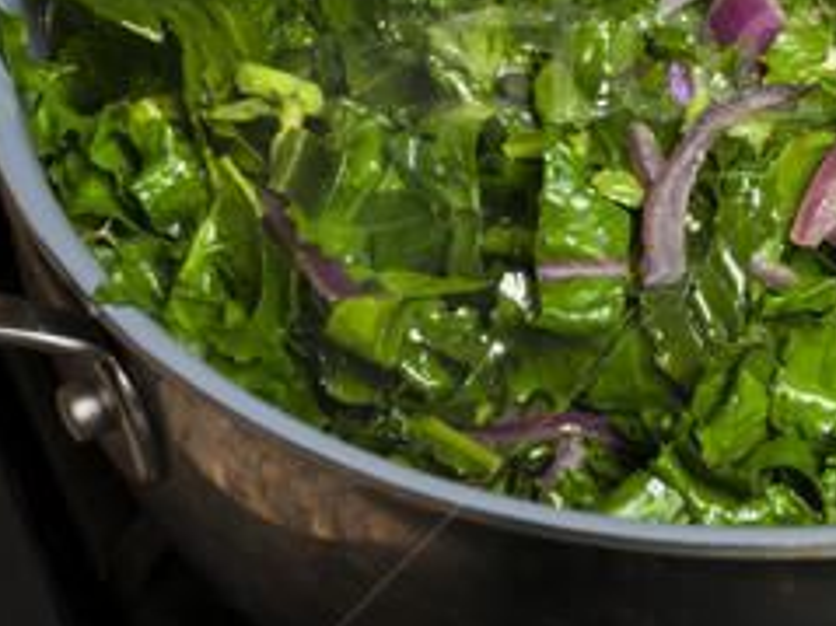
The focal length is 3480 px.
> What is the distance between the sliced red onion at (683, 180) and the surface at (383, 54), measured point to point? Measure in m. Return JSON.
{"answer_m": 0.068}
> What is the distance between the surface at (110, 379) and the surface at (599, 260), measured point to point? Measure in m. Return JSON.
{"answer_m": 0.090}
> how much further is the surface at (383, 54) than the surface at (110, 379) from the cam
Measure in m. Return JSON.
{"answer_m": 0.096}
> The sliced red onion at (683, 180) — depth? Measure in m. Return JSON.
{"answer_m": 0.593}
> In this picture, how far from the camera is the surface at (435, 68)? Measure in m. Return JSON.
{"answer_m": 0.618}
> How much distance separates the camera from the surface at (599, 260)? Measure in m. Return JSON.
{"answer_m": 0.584}
